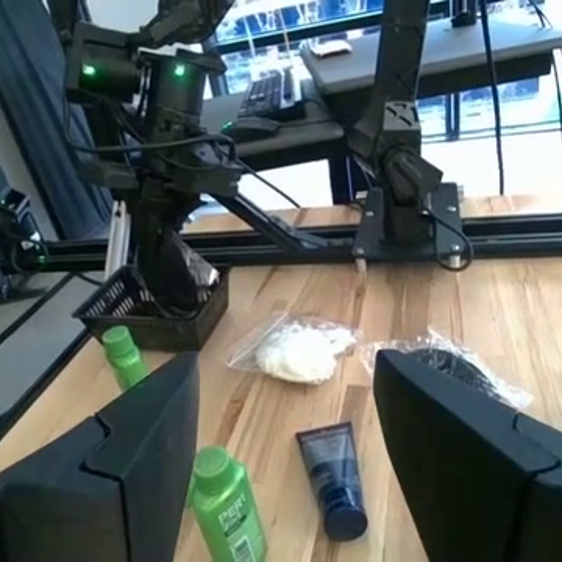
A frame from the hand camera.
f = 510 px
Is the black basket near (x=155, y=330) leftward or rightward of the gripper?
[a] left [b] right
[a]
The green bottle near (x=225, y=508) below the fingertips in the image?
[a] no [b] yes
[b]
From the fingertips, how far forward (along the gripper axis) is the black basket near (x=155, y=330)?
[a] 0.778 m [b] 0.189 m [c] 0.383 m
[c]
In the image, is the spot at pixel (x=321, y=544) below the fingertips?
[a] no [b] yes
[b]
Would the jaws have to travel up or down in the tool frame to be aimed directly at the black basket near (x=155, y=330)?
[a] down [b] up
[a]
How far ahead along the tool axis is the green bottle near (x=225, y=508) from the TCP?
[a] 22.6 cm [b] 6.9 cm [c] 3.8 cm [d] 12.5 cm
[d]
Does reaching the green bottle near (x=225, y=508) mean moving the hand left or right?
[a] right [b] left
[b]
